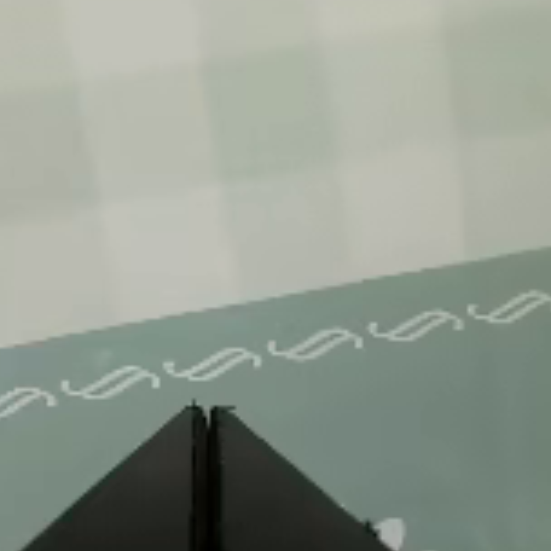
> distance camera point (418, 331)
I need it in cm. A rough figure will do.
31
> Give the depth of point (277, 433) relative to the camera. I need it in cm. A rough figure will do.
30
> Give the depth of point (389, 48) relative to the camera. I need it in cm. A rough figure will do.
29
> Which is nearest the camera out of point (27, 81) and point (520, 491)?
point (27, 81)
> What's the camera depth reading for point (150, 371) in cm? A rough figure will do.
29
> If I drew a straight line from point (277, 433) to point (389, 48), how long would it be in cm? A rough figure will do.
14
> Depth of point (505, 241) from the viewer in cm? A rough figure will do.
31
